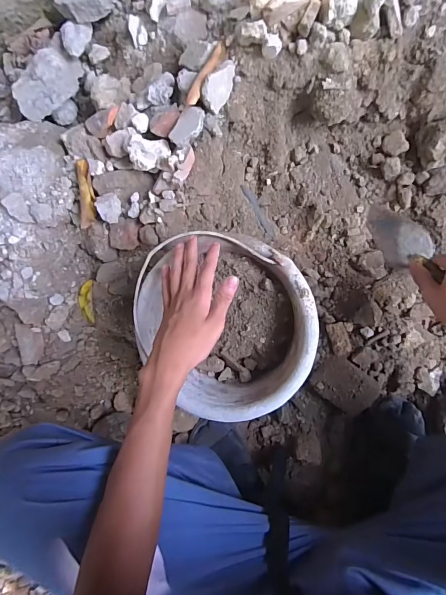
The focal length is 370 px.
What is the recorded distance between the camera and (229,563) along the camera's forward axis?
0.432m

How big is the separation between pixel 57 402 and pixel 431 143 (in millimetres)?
812

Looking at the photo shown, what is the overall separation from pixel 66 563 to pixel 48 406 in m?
0.431

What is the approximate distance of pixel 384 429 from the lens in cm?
62.9

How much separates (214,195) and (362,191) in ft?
0.832

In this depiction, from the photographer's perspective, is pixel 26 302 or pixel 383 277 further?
pixel 26 302

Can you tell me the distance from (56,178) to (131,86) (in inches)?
7.68

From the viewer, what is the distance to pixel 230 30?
0.527 m

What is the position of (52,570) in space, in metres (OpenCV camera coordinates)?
(-0.169, 0.271, 0.365)

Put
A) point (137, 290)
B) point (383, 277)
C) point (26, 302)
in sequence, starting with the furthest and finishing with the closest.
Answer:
1. point (26, 302)
2. point (383, 277)
3. point (137, 290)

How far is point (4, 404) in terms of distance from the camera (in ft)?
2.460

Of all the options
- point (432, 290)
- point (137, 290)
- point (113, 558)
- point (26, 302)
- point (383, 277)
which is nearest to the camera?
point (113, 558)

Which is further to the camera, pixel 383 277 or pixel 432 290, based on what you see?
pixel 383 277

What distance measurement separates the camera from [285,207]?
2.106 feet

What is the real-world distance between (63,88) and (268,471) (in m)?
0.752

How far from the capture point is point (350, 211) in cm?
62.5

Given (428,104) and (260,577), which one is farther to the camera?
(428,104)

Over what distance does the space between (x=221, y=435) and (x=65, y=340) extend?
344 mm

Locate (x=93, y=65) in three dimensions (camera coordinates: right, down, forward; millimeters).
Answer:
(-226, -406, 645)

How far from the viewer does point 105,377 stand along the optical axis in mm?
723

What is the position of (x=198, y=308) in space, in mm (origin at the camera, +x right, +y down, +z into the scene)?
(-29, 12, 430)

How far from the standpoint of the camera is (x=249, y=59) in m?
0.518

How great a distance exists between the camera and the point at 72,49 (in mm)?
627
